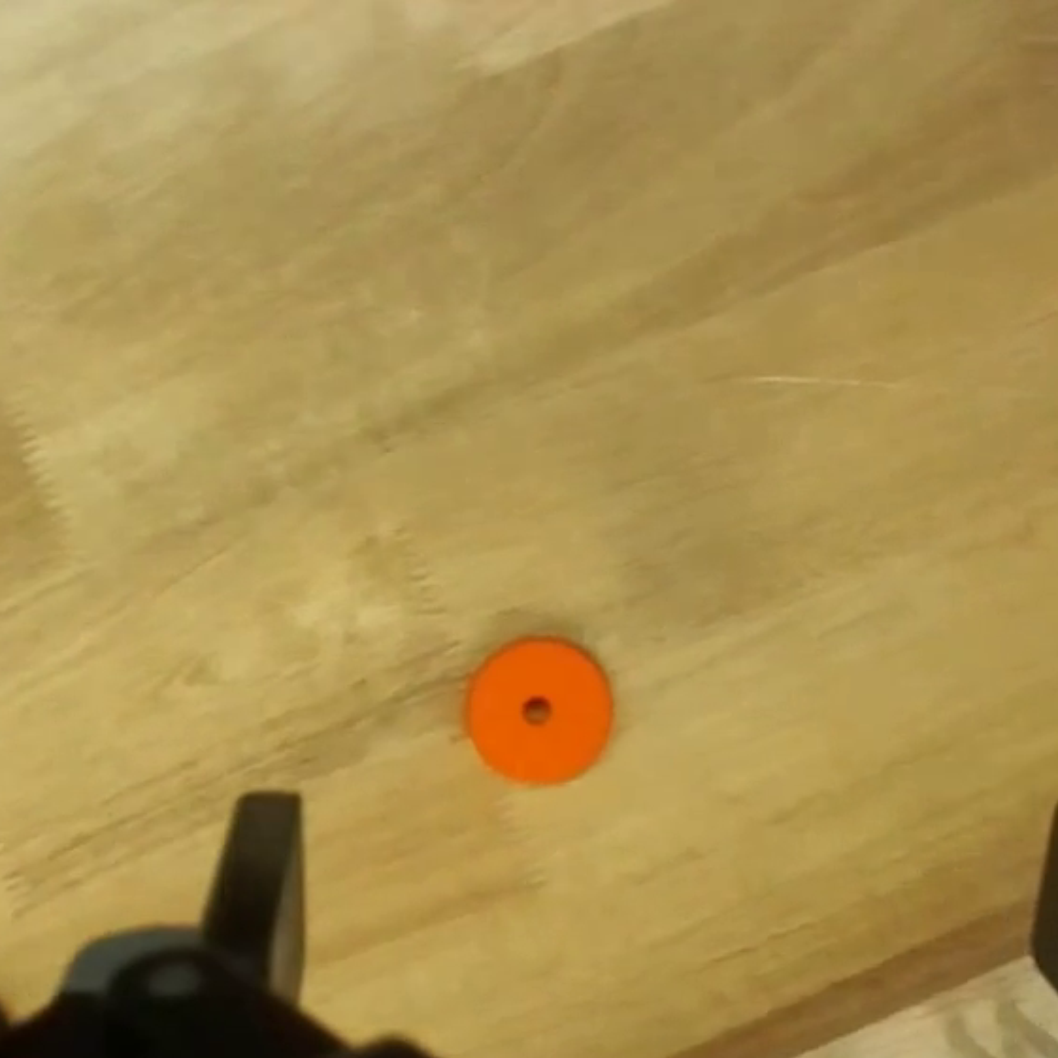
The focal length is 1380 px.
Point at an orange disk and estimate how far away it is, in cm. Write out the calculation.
Pixel: (534, 700)
Endpoints: (464, 710), (611, 710)
Size in pixels = 611 − 464 = 147 px
Actual size ≈ 3.8 cm
Distance from the camera = focal length × actual size / size in pixels = 1380 × 3.8 / 147 = 35.7 cm
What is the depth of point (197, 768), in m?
0.364
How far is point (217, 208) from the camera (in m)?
0.353
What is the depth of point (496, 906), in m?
0.367
